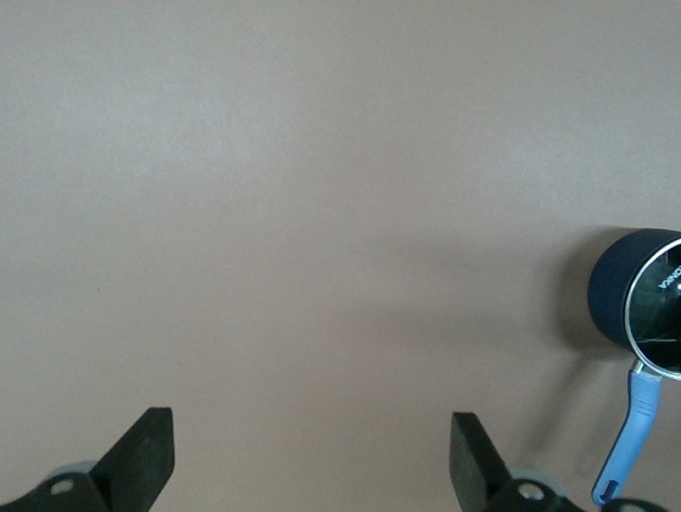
Input: Is the spot at (206, 259) more distant from the camera than 24cm? (Y/N)
Output: Y
Input: Of the spot at (235, 501) and the spot at (31, 508), is the latter farther from the camera? (Y/N)
Output: N
Input: How far into the scene is the spot at (221, 129), counting from the camera?
Output: 56.0cm
